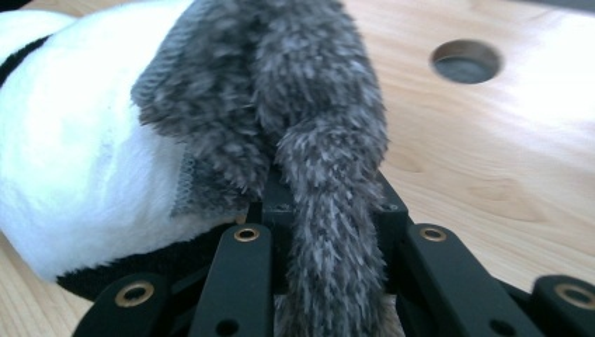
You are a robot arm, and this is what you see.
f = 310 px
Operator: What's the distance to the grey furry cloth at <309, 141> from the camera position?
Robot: 8.4 centimeters
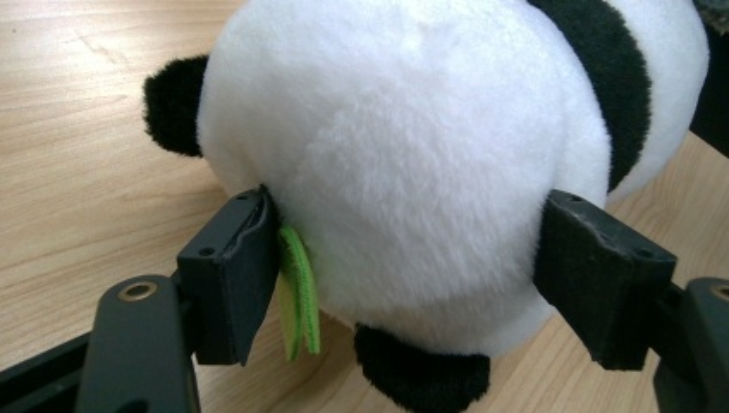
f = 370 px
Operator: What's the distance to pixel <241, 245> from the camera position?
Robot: 7.5 centimeters
